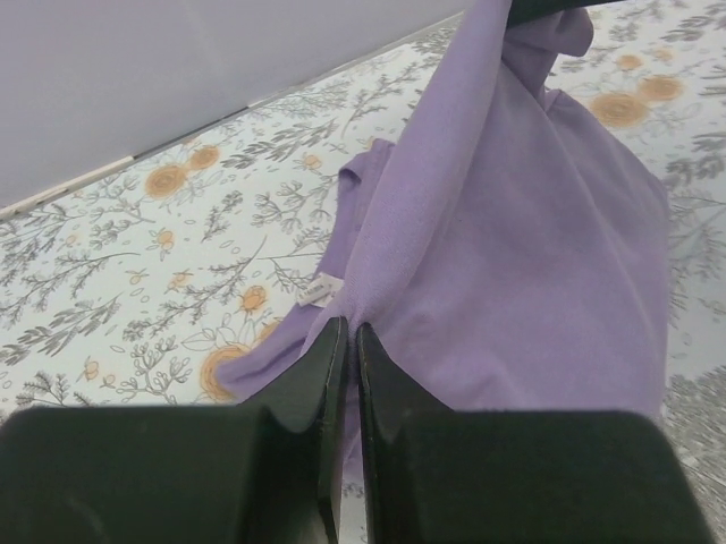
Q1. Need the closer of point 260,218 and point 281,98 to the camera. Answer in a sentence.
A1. Point 260,218 is in front.

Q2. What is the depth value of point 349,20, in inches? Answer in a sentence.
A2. I'd estimate 17.0 in.

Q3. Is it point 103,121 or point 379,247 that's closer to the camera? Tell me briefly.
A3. Going with point 379,247.

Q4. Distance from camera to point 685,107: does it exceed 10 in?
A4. Yes.

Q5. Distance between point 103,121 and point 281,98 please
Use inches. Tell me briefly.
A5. roughly 6.7 in

